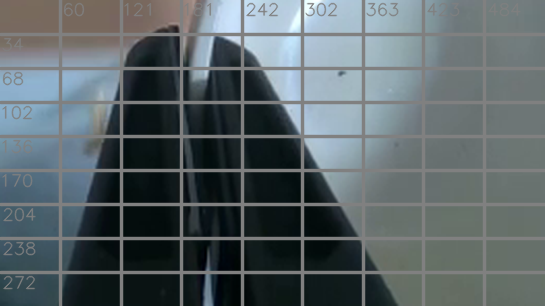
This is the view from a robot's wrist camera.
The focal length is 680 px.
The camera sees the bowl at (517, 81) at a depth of 0.18 metres.
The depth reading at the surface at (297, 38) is 0.17 metres.
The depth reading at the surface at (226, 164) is 0.09 metres.
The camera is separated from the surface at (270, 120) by 0.10 metres.
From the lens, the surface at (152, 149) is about 0.09 metres away.
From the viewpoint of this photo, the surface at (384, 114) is 0.18 metres away.
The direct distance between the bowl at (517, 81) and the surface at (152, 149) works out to 0.12 metres.
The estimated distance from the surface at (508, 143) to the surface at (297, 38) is 0.06 metres.
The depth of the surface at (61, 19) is 0.20 metres.
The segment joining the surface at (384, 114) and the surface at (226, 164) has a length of 0.10 metres.
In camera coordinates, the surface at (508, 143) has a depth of 0.18 metres.
